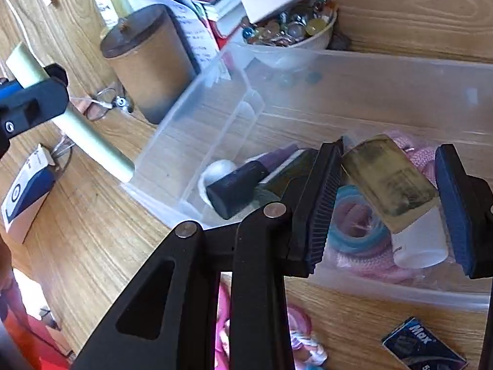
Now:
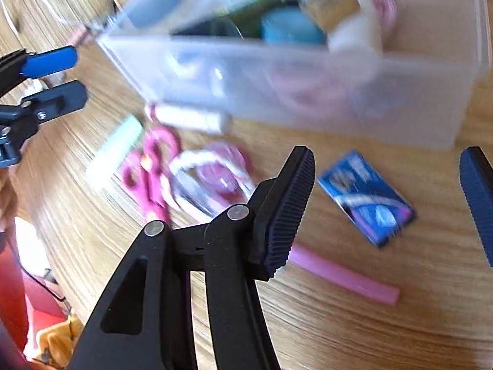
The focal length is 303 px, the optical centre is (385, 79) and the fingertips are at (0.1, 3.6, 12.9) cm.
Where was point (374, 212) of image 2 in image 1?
[434, 367]
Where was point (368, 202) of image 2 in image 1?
[428, 360]
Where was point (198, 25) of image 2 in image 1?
[235, 183]
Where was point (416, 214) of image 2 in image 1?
[468, 364]
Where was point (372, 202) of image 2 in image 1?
[432, 359]
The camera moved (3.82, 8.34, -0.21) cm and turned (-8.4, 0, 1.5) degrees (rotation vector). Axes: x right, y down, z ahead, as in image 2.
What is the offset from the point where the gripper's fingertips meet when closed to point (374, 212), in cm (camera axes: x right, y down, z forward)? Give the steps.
Same point in image 1: (434, 367)
Lens distortion: too large to triangulate
Estimated depth ≈ 13.9 cm
Right of the camera ≈ -0.5 cm
Down from the camera ≈ 6.6 cm
Offset = (right, down, depth) - fingertips = (-0.5, 6.6, 13.9) - (0.1, 3.6, 12.9) = (-0.6, 3.0, 1.0) cm
Is that point where the fingertips would close? no
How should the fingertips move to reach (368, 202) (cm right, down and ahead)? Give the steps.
Same point in image 1: (428, 360)
Lens distortion: too large to triangulate
Estimated depth ≈ 14.3 cm
Right of the camera ≈ -0.8 cm
Down from the camera ≈ 6.2 cm
Offset = (right, down, depth) - fingertips = (-0.8, 6.2, 14.3) - (0.1, 3.6, 12.9) = (-0.9, 2.6, 1.4) cm
Is that point where the fingertips would close? no
